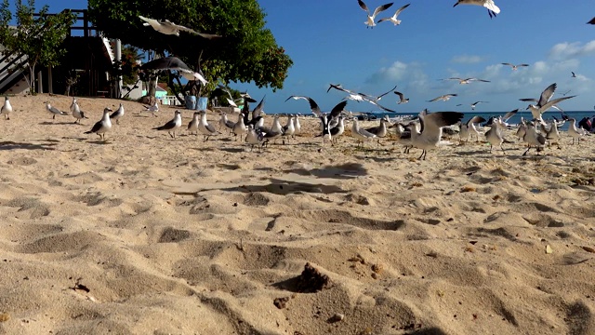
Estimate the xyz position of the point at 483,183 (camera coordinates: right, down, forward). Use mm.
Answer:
(2427, 212, 6621)

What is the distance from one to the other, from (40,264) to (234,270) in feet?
3.69

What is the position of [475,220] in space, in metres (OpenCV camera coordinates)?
(1.61, 0.47, 4.59)

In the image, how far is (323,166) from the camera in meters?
8.33

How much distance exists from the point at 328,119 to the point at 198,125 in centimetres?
317

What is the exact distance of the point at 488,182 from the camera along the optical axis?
22.0ft

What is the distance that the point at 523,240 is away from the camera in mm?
3816

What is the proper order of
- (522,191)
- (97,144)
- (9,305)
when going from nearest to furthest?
(9,305) < (522,191) < (97,144)

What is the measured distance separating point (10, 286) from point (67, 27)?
2318 centimetres

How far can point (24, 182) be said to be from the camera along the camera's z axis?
18.0 feet

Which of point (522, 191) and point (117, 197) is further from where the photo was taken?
point (522, 191)

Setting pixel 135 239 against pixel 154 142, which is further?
pixel 154 142

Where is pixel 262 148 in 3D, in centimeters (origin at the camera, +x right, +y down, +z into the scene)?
(-74, -40, 1076)

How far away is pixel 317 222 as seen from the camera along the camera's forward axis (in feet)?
14.2

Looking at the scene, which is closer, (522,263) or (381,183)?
(522,263)

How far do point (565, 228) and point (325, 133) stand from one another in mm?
7655

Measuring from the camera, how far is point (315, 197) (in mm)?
5355

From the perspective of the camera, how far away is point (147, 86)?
35750 mm

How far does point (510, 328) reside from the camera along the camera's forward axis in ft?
8.30

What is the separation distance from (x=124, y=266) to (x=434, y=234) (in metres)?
2.32

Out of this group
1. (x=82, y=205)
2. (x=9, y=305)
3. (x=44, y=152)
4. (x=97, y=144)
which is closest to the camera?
(x=9, y=305)

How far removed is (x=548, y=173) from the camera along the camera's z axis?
7.86 m

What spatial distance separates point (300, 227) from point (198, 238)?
0.92 metres
